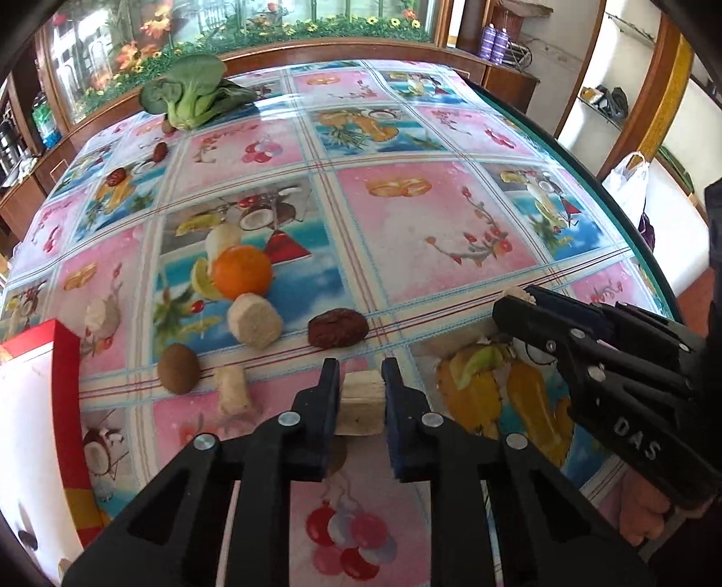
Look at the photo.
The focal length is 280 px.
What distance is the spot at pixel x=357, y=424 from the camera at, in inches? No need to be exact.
4 in
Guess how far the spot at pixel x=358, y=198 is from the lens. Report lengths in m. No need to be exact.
0.19 m
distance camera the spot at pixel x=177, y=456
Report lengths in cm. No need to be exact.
6 cm
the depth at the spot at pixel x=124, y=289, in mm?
146 mm
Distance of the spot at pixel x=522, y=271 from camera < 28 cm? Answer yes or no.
Yes
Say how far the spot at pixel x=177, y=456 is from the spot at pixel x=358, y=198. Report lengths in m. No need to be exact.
0.19 m
